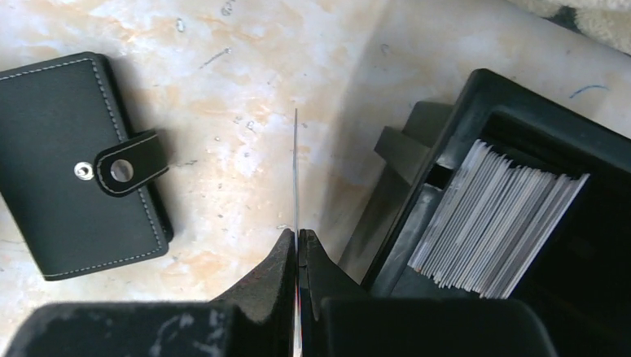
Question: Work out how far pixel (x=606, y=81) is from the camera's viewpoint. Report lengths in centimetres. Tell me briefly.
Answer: Along the camera's viewing axis, pixel (x=606, y=81) is 18.3 centimetres out.

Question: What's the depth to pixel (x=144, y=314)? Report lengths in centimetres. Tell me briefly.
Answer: The distance from the camera to pixel (x=144, y=314) is 3.2 centimetres.

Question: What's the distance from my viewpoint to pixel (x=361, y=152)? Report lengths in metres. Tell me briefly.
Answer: Pixel (x=361, y=152) is at a depth of 0.189 metres.

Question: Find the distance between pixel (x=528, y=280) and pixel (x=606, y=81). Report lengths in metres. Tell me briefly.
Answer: The vector from pixel (x=528, y=280) to pixel (x=606, y=81) has a length of 0.110 metres.

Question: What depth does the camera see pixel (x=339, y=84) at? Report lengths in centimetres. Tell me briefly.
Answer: Seen from the camera, pixel (x=339, y=84) lies at a depth of 18.0 centimetres.

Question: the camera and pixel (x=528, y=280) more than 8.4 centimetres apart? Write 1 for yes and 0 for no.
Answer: 1

